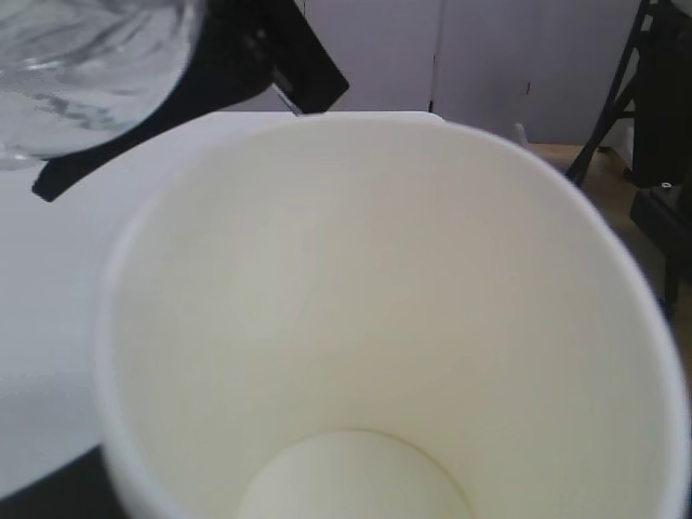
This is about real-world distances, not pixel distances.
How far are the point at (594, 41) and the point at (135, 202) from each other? about 1.58 meters
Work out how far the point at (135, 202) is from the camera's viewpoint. about 0.45 meters
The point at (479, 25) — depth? about 1.52 meters
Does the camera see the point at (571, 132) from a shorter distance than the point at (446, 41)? no
